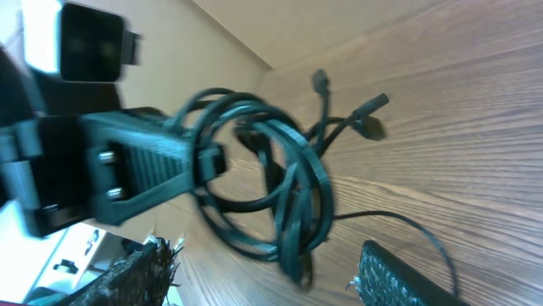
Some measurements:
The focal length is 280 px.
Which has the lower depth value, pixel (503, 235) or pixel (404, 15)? Pixel (503, 235).
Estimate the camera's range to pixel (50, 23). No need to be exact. Around 14 cm.
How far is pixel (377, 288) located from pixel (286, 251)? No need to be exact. About 6 cm apart.
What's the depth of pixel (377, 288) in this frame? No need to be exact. Somewhere near 8 cm.
